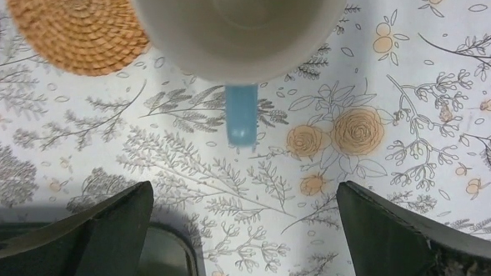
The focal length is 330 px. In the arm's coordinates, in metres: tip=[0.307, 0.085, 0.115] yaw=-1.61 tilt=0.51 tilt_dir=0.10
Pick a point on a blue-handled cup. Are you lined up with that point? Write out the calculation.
Blue-handled cup: pixel (238, 12)
Going straight down, the gripper lands at: (257, 119)
Offset right in the image ≈ -0.012 m
Offset up in the image ≈ 0.076 m
Image right, in the arm's axes = (cos(yaw), sin(yaw)) = (cos(-1.61), sin(-1.61)) = (-0.039, -0.999)
Image up, in the arm's axes = (-sin(yaw), cos(yaw)) = (0.999, -0.039)
Move = offset right × image right + offset up × image up = -0.012 × (-0.039, -0.999) + 0.076 × (0.999, -0.039) = (0.076, 0.009) m
New position = tip + move = (0.307, 0.085) + (0.076, 0.009) = (0.383, 0.094) m
Distance to move = √(0.076² + 0.009²) = 0.077 m
Lined up (within 0.02 m)? 0.077 ≥ 0.02, so no
